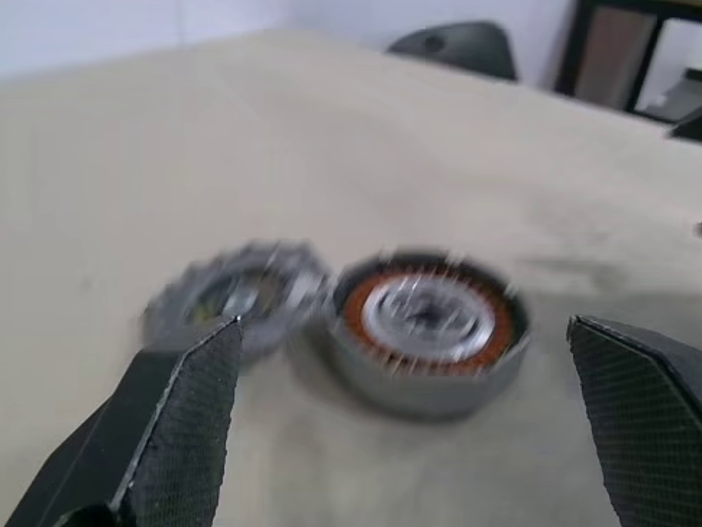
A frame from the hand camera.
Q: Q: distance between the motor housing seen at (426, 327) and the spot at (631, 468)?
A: 0.158 metres
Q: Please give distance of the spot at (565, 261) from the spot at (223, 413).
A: 0.266 metres
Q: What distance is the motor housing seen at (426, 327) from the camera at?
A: 0.239 metres
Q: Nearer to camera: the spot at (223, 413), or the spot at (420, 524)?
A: the spot at (223, 413)
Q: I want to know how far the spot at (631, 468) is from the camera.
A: 0.082 metres
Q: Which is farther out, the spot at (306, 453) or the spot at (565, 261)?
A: the spot at (565, 261)
